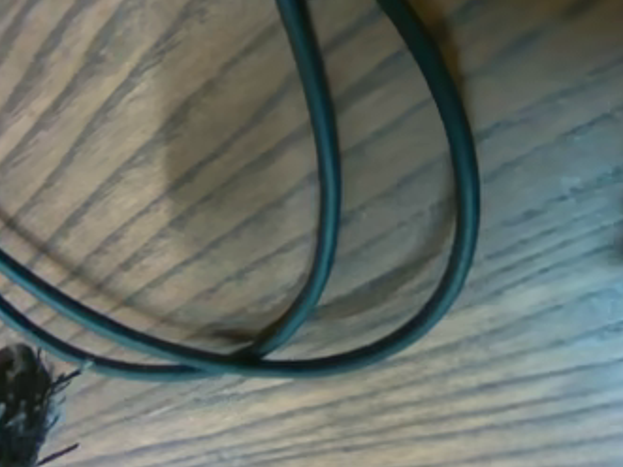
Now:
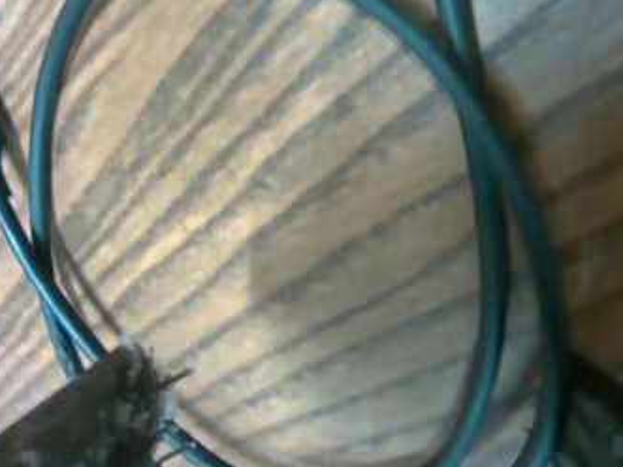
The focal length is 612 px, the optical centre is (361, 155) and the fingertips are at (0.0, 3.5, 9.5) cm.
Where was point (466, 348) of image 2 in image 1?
[310, 176]
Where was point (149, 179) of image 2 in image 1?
out of view
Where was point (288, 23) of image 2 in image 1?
out of view
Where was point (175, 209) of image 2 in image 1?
[18, 96]
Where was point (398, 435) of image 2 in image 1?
[257, 268]
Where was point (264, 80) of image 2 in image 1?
out of view
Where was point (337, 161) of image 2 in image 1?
[164, 25]
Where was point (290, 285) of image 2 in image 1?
[142, 151]
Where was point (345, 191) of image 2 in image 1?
[175, 53]
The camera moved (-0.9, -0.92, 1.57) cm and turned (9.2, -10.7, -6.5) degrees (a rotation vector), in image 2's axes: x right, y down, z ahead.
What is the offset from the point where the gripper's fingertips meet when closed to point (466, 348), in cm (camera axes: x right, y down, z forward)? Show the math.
In image 1: (310, 176)
Lens distortion: small
Without the rotation = (310, 176) rotated by (-9.2, 10.7, 6.5) degrees = (417, 276)
Shift in y = 276 - 348 = -72 px
Pixels from centre = 276 - 155 = 121 px
Depth = (focal length * move down - pixels from centre * move ahead) / shift = (612 * (-0.92) - 121 * 1.57) / (-72) = (-563.04 - 189.97) / (-72) = -753.01 / (-72) = 10.5 cm
Right of the camera = (x - centre x) * depth / focal length = (466 - 361) * 10.5 / 612 = 1.8 cm
Down from the camera = (y - centre y) * depth / focal length = (348 - 155) * 10.5 / 612 = 3.3 cm
From the fingertips = (right, down, depth) - fingertips = (1.8, 3.3, 10.5) - (0.0, 3.5, 9.5) = (1.8, -0.2, 1.0) cm
Would the fingertips close on that exact spot? maybe
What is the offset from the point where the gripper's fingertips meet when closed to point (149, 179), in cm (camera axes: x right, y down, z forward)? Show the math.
In image 1: out of view, so can't triangulate
Depth by eye ~ 13.0 cm
Right of the camera = (x - centre x) * depth / focal length = (149 - 361) * 13.0 / 612 = -4.5 cm
Down from the camera = (y - centre y) * depth / focal length = (179 - 155) * 13.0 / 612 = 0.5 cm
From the fingertips = (right, down, depth) - fingertips = (-4.5, 0.5, 13.0) - (0.0, 3.5, 9.5) = (-4.5, -3.0, 3.5) cm
Would the fingertips close on that exact spot? no
